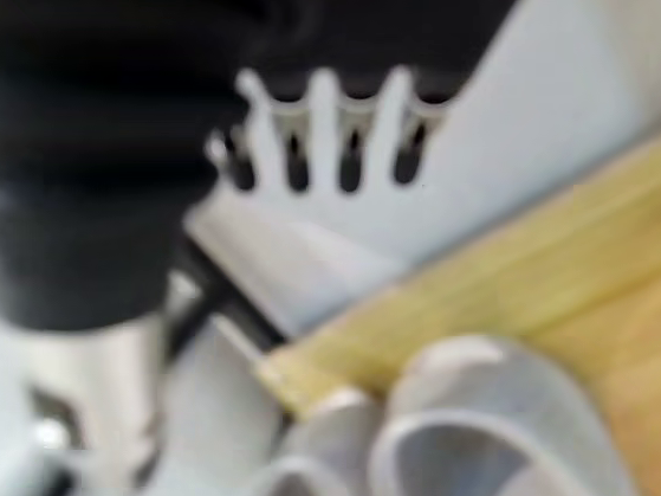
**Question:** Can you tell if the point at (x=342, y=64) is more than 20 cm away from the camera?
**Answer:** No

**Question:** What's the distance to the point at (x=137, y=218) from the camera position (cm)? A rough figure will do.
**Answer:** 6

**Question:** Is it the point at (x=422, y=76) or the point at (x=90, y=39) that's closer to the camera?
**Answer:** point at (x=90, y=39)

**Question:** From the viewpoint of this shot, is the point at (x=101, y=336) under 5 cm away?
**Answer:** No

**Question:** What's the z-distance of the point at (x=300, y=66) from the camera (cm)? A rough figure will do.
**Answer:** 7

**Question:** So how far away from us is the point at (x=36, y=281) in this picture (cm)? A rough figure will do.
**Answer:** 6

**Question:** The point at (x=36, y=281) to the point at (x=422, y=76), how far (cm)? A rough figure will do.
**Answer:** 8

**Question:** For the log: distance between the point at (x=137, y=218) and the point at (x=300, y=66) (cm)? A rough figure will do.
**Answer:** 4

